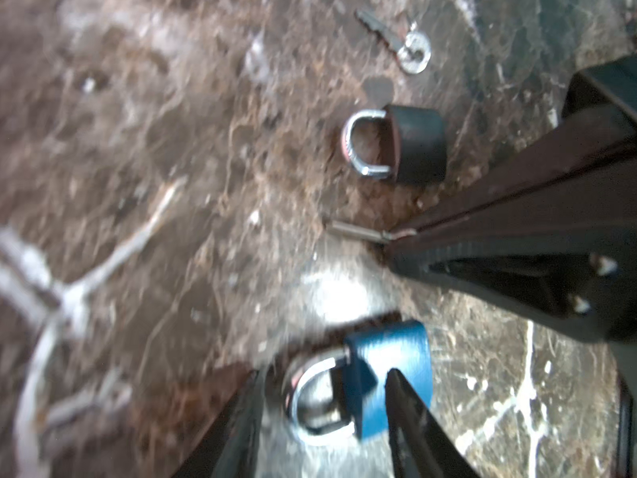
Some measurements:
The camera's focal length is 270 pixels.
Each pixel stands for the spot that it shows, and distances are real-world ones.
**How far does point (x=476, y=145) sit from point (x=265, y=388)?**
About 6 in.

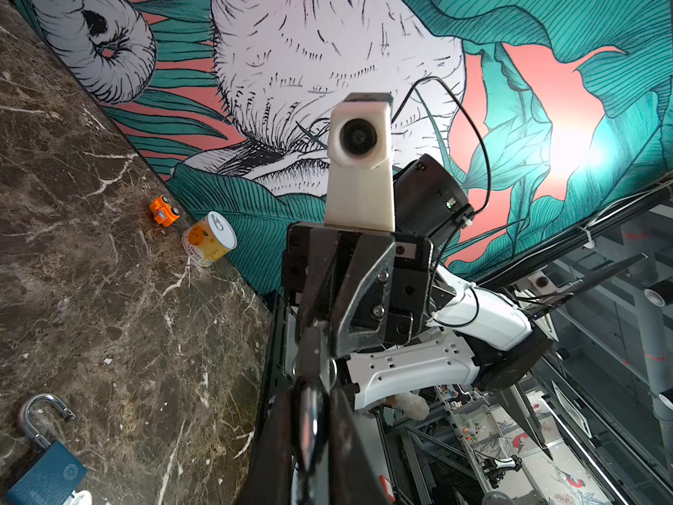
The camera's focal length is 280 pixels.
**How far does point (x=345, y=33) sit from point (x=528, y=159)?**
About 18 in.

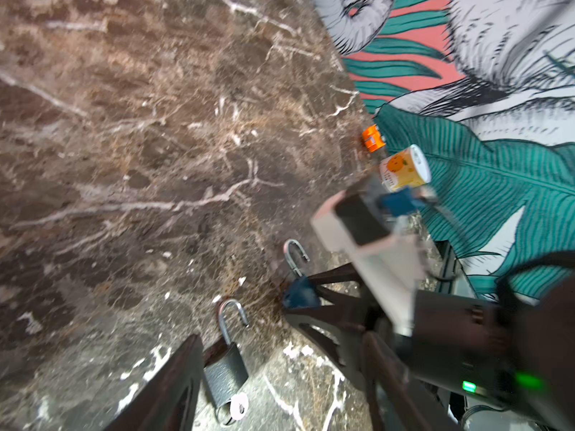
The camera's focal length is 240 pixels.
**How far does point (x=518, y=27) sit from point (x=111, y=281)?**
About 27 in.

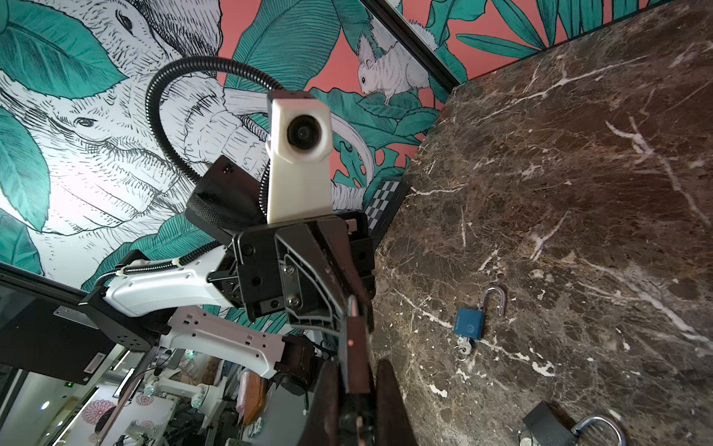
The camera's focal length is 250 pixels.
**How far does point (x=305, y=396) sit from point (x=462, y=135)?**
About 27 in.

